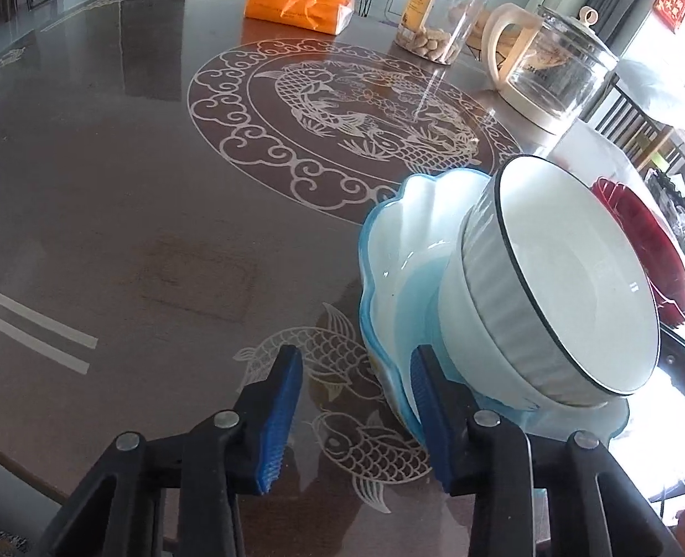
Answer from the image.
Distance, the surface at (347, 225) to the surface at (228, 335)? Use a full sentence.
Between the surface at (347, 225) and the surface at (228, 335), the distance is 3.8 inches.
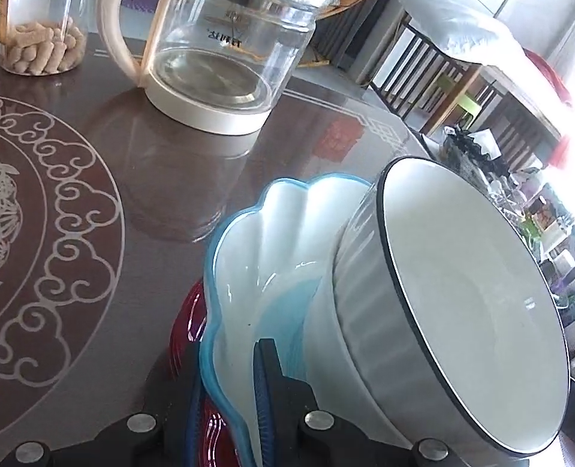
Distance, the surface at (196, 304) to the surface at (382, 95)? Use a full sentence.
Between the surface at (196, 304) and the surface at (382, 95), the distance is 91.0 inches.
